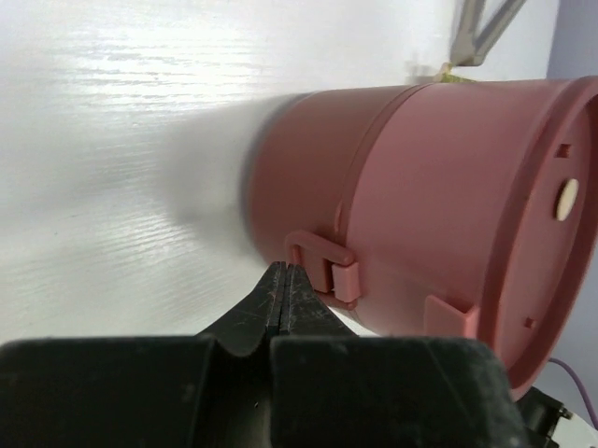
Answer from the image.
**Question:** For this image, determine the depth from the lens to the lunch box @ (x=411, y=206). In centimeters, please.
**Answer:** 14.0

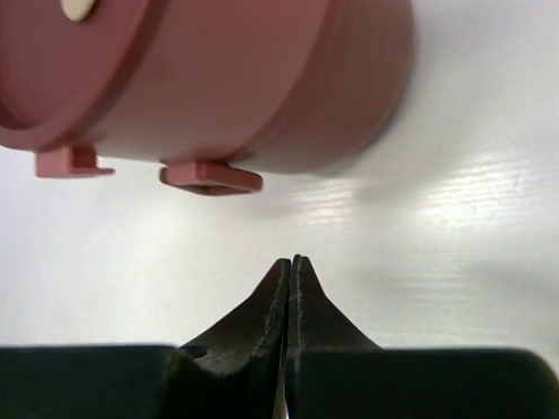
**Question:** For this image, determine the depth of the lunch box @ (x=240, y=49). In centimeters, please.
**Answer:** 13.6

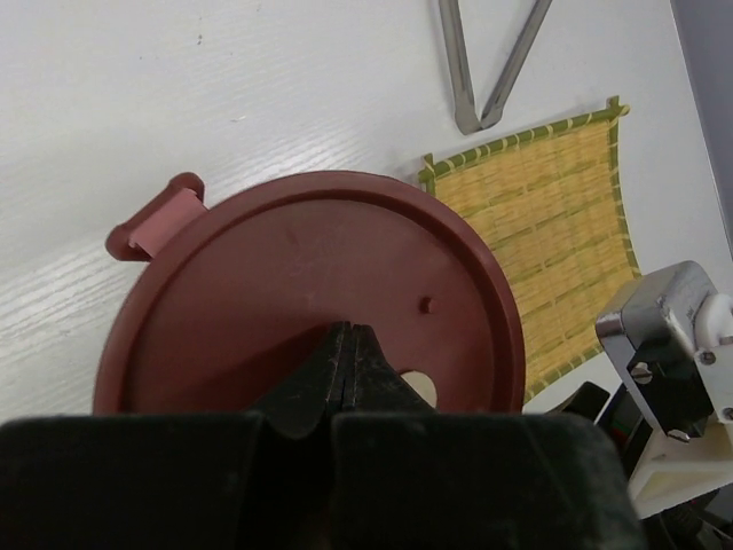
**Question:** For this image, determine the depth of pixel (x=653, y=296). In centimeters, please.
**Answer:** 13.1

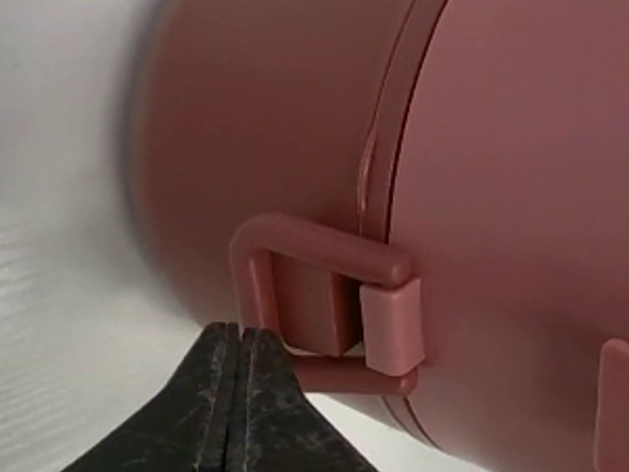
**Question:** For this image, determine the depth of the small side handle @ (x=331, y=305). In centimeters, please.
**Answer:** 15.7

